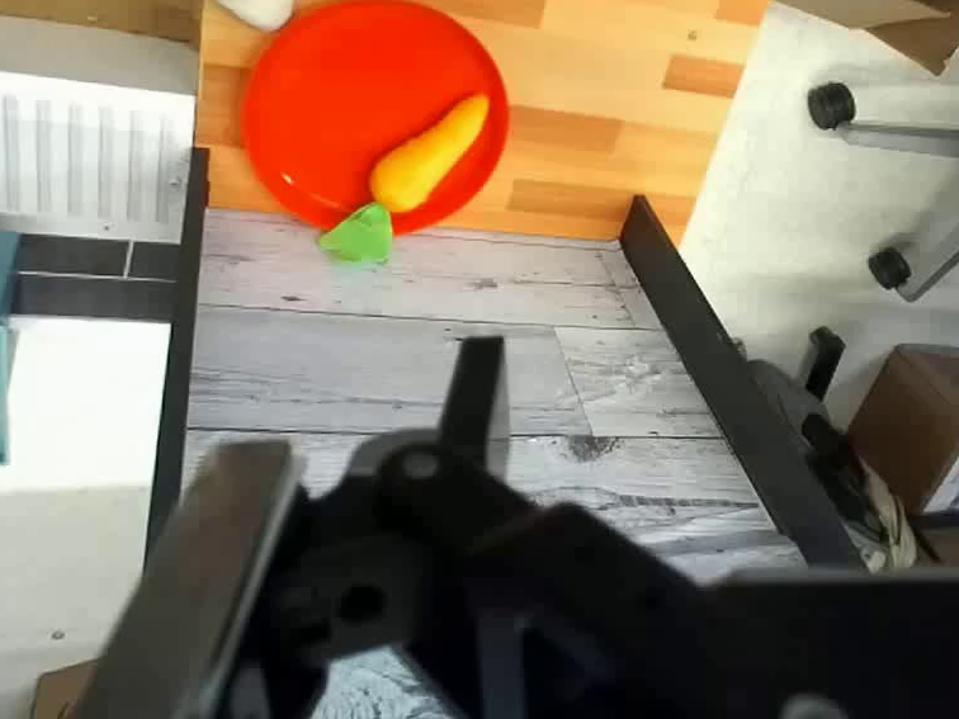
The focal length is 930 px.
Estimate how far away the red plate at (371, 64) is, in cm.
63.2
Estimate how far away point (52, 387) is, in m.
0.638
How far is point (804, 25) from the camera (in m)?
1.262
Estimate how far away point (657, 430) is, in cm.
59.3
